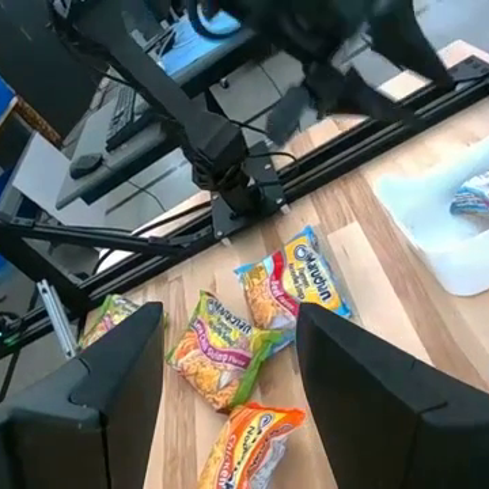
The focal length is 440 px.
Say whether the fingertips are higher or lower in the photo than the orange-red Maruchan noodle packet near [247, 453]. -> higher
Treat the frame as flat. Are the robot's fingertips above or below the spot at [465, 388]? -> above
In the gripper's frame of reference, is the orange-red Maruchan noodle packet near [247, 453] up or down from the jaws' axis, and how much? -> 0.23 metres down
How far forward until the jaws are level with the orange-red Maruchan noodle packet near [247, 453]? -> 0.18 metres
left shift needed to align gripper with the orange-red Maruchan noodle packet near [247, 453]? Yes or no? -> no
